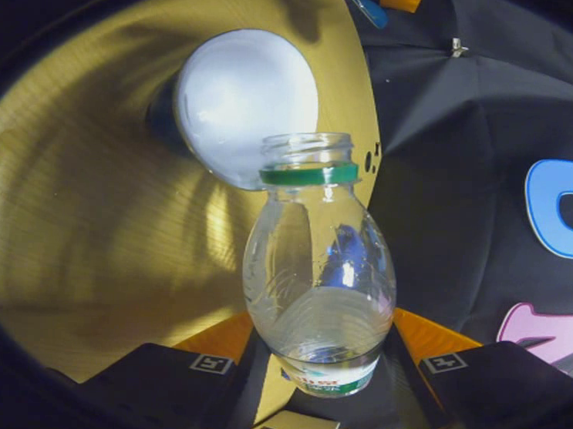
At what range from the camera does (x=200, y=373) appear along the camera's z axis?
2.60 inches

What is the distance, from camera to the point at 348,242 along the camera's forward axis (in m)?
0.086

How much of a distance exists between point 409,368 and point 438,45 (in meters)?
0.687

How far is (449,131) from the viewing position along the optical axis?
43.3 cm

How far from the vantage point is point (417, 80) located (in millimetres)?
445

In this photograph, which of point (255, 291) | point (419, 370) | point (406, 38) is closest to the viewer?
point (419, 370)

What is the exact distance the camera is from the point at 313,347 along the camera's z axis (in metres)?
0.092

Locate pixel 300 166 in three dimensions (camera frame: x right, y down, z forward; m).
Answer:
(0.004, -0.018, 0.083)

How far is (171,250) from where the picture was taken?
0.398ft

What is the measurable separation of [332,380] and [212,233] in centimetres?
11.7

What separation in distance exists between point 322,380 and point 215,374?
63 millimetres

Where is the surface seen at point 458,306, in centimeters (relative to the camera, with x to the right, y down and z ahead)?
(30.8, 19.5, 34.3)

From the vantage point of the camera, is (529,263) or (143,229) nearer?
(143,229)

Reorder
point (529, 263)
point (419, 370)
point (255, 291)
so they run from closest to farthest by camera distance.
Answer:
point (419, 370) → point (255, 291) → point (529, 263)

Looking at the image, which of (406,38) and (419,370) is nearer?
(419,370)

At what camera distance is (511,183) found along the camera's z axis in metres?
0.348

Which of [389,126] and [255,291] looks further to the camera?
[389,126]

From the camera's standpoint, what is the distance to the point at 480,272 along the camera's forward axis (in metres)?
0.344

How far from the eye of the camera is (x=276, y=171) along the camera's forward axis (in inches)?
3.33

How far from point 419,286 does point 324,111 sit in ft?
1.290

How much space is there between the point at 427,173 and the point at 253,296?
20.87 inches

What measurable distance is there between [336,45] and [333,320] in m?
0.403

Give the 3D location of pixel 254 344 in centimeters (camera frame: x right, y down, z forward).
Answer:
(-1.7, 6.6, 9.6)
